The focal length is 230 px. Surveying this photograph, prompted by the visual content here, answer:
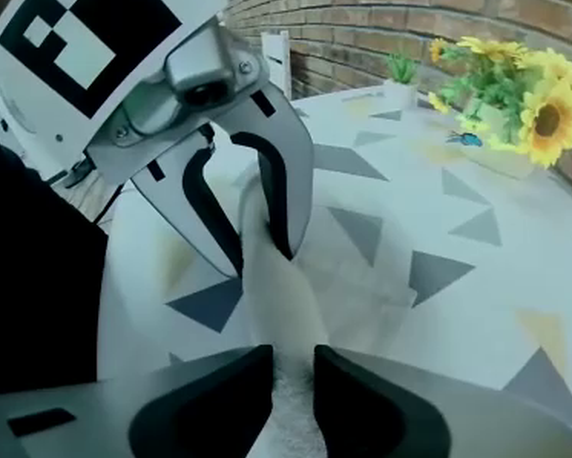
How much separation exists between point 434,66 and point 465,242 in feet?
1.295

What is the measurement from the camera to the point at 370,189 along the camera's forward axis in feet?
0.786

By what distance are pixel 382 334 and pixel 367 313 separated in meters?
0.019

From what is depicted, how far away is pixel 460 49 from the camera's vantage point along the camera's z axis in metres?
0.220

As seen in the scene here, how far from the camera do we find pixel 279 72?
89.8 centimetres

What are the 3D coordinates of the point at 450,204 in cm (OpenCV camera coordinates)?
(17.2, -2.7, 21.1)

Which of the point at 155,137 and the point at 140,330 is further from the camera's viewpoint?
the point at 140,330

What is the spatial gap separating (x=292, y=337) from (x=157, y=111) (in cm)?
12.4

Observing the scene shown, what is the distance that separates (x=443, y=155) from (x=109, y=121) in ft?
1.150

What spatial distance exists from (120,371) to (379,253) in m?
0.230

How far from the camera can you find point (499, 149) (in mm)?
176

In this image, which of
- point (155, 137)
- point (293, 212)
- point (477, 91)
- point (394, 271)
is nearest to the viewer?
point (155, 137)

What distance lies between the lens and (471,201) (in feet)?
0.688

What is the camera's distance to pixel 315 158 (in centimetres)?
29.1

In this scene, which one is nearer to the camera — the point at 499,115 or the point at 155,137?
the point at 155,137

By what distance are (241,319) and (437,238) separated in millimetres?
182

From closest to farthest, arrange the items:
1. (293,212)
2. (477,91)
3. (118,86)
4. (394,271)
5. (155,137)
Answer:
(118,86) → (155,137) → (293,212) → (394,271) → (477,91)

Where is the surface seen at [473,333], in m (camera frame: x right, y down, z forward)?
(0.133, 0.074, 0.127)

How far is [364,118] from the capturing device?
0.358 metres

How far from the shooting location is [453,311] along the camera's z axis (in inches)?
5.54

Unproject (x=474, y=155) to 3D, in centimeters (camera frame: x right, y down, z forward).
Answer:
(25.1, -10.2, 25.0)

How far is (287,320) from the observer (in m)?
0.115

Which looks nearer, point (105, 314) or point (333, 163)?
point (105, 314)
